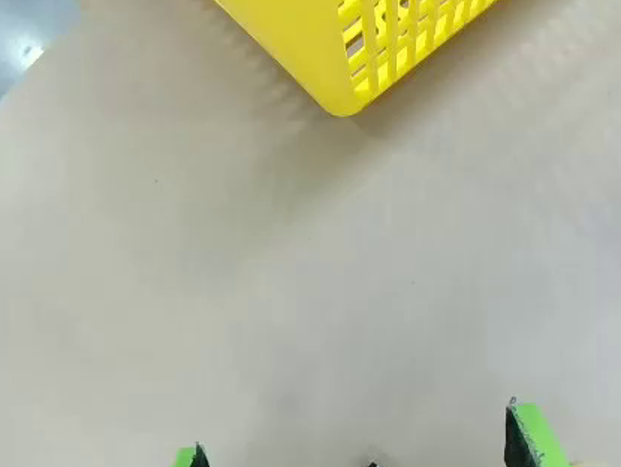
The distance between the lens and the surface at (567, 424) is 21.7 cm.
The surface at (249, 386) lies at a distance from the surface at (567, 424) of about 15.1 cm.
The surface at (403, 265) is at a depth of 24.7 cm.
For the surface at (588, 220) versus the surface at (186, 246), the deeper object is the surface at (186, 246).
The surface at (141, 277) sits 27.4 cm from the camera.
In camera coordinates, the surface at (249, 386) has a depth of 25.2 cm.
